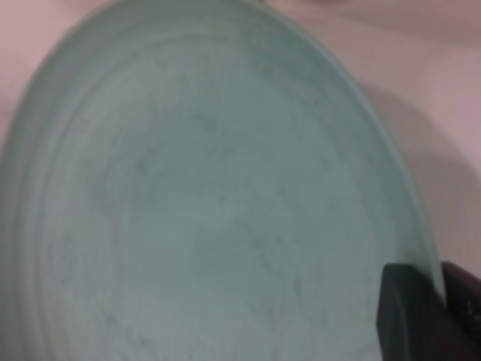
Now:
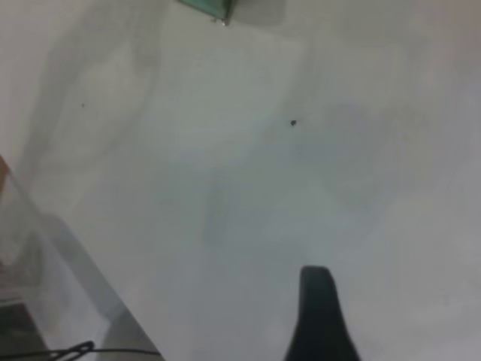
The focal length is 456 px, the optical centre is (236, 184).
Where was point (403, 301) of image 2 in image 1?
out of view
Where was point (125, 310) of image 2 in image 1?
out of view
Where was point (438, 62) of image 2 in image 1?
out of view
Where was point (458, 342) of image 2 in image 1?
out of view
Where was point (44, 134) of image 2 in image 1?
out of view
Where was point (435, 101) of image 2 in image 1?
out of view
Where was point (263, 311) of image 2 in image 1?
out of view
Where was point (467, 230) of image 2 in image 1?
out of view
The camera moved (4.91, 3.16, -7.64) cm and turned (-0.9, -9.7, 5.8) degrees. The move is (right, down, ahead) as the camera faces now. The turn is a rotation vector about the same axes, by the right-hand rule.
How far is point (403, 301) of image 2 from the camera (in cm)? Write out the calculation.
Match in image 1: out of view, so can't triangulate
Depth ≈ 26.8 cm
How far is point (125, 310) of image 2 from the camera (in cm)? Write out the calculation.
Match in image 1: out of view, so can't triangulate
Depth ≈ 45.2 cm
